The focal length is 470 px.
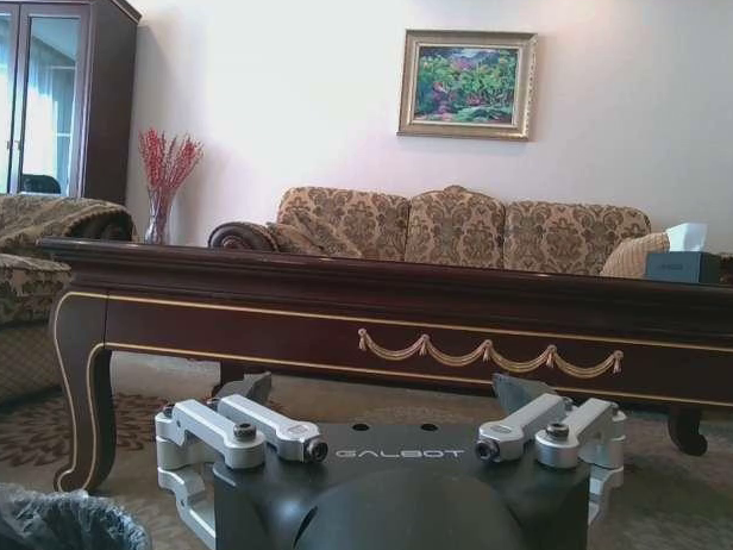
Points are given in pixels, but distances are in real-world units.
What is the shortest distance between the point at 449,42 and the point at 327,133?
0.926 m

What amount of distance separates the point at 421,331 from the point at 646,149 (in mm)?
2596

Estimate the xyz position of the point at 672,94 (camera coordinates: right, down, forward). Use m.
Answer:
(1.788, -1.053, 2.719)

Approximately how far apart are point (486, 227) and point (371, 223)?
624 mm

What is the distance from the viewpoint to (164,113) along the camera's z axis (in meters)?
3.048

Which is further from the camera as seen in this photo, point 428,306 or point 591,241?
point 591,241

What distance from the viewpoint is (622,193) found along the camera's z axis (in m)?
2.747

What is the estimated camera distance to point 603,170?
2760mm

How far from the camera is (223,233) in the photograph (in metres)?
2.050

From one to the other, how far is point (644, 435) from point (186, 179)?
9.259 ft

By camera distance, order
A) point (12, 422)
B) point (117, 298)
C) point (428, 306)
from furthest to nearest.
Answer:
point (12, 422)
point (117, 298)
point (428, 306)

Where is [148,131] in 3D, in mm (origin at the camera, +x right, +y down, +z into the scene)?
(-1323, -870, 2794)

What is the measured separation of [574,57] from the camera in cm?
278.3

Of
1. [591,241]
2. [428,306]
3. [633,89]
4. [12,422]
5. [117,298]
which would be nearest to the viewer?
[428,306]

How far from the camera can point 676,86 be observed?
2.718 metres

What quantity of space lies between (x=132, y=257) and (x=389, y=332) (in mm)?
493

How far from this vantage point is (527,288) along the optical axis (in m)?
0.781

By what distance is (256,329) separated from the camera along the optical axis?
85.4 cm

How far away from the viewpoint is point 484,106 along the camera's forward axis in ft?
9.279

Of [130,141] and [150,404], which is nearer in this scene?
[150,404]

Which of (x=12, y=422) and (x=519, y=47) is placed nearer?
(x=12, y=422)

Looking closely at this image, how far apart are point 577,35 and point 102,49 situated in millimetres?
2835

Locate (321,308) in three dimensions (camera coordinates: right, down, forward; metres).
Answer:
(-0.080, 0.061, 0.838)
